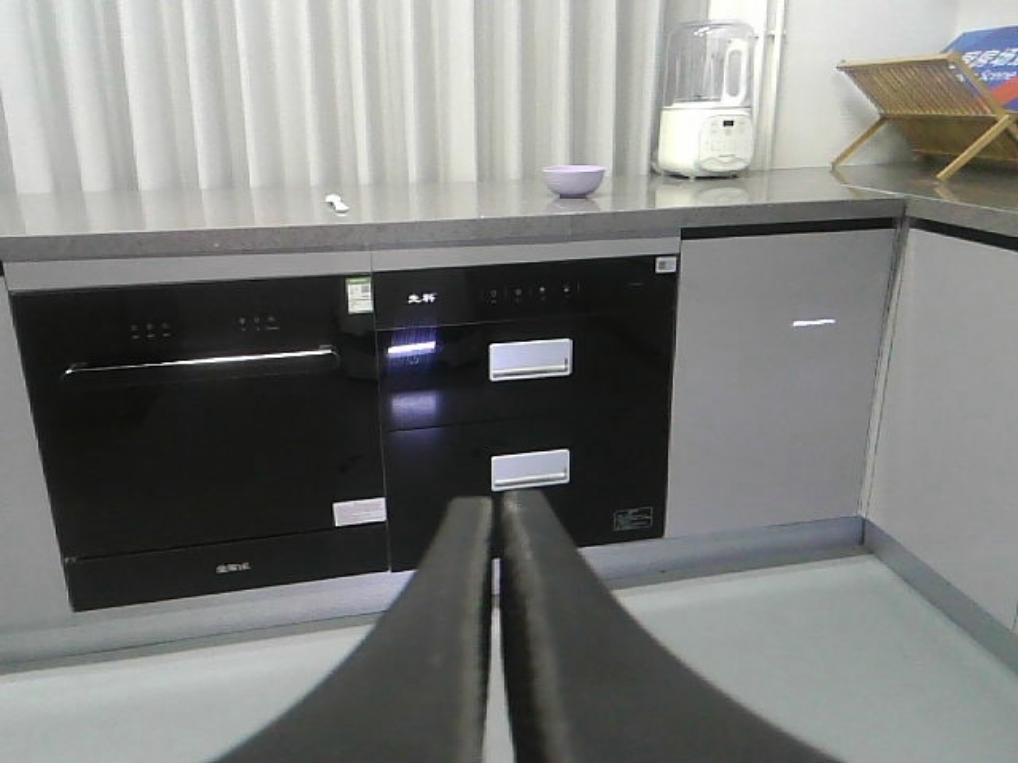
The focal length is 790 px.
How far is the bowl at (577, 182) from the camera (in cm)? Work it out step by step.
Physical span ≈ 11.2 cm
Edges: (544, 182), (600, 182)
Apparent span = 600 - 544 = 56 px
Distance from the camera = focal length * physical span / apparent span = 790 * 11.2 / 56 = 158.0 cm
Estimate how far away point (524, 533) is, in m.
0.101
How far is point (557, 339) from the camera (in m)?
1.501
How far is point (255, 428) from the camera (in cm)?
142.1
